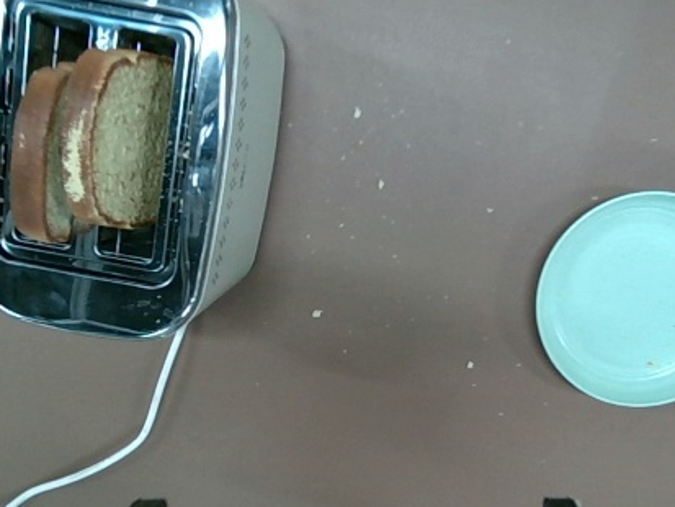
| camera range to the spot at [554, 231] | 56.1 cm |
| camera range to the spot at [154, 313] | 41.7 cm |
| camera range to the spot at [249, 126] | 44.9 cm |
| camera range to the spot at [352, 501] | 62.1 cm |
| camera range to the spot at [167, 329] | 42.1 cm |
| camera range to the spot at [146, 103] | 40.1 cm |
